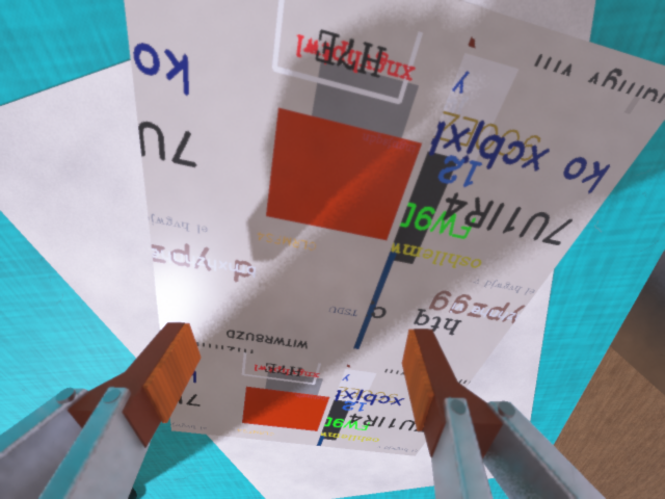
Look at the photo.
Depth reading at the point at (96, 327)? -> approx. 16.8cm
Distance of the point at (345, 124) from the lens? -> approx. 11.3cm
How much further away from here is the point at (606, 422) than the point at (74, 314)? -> approx. 174.4cm
